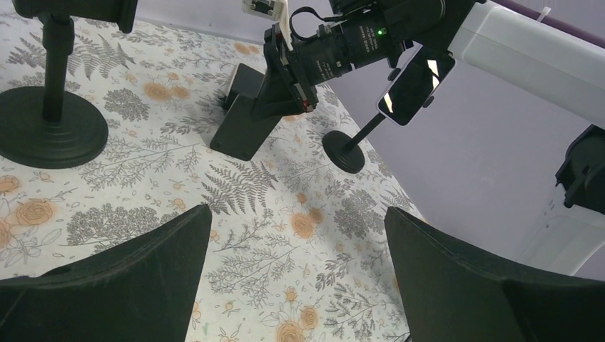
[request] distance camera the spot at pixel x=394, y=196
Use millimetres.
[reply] 722
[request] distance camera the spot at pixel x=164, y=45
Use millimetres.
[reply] 558
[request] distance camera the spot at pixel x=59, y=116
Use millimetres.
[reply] 341
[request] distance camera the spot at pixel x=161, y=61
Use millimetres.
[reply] 530
